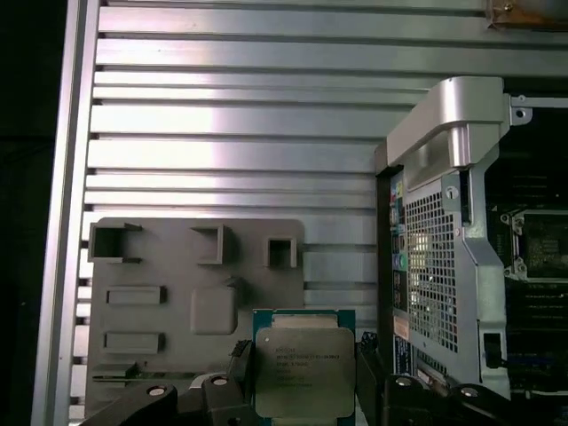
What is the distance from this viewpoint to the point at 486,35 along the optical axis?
407 millimetres

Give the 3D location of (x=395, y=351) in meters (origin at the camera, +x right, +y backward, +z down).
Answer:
(0.111, -0.347, 0.132)

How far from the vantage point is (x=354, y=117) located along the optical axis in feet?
1.283

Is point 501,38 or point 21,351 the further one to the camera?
point 21,351

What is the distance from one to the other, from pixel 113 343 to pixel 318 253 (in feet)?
0.737

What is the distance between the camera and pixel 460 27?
0.408 m

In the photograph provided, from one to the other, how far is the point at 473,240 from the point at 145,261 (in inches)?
11.90

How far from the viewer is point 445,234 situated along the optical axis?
24.7cm

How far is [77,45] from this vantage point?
1.300 ft

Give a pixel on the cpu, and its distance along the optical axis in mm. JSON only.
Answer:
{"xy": [303, 371], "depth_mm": 149}

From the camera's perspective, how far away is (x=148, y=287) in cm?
35.1

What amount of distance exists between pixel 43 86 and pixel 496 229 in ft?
4.759

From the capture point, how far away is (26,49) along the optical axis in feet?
4.056

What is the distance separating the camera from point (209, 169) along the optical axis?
0.383 m

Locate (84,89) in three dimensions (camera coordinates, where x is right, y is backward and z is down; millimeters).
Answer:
(-221, -389, -144)

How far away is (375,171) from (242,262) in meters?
0.168

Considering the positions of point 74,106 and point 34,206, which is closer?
point 74,106

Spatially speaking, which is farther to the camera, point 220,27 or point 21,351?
point 21,351
